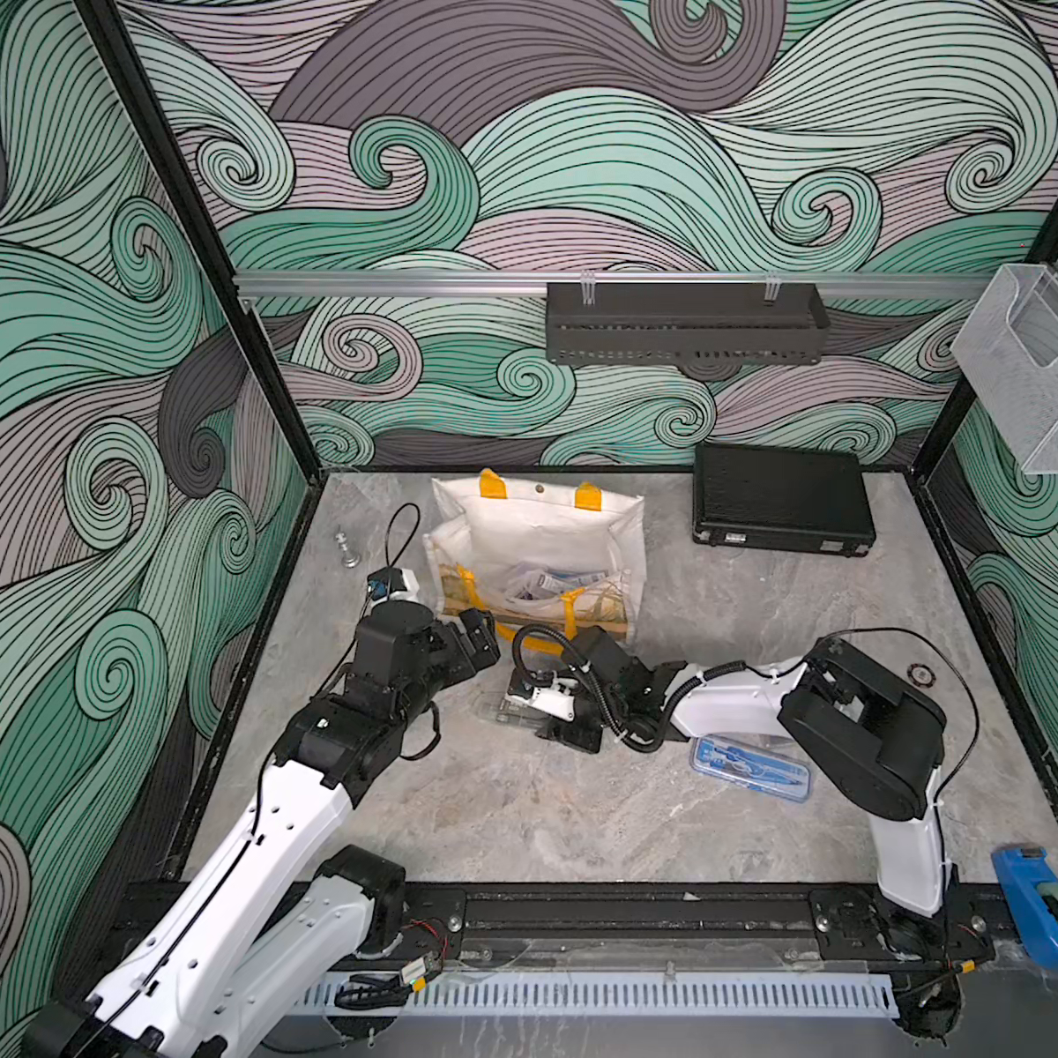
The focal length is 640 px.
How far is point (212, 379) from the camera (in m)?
0.959
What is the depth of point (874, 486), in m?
1.207
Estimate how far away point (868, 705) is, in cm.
54.8
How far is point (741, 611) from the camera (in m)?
1.038
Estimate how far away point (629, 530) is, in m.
0.916
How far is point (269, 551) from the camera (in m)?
1.122
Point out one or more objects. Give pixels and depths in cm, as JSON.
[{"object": "small silver bolt", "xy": [350, 562], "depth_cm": 108.5}]
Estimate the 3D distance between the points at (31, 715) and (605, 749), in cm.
64.8
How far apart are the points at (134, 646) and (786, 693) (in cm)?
77.8
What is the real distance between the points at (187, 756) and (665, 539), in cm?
79.5
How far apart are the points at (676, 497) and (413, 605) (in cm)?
68.6
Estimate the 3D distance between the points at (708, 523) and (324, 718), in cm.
70.5
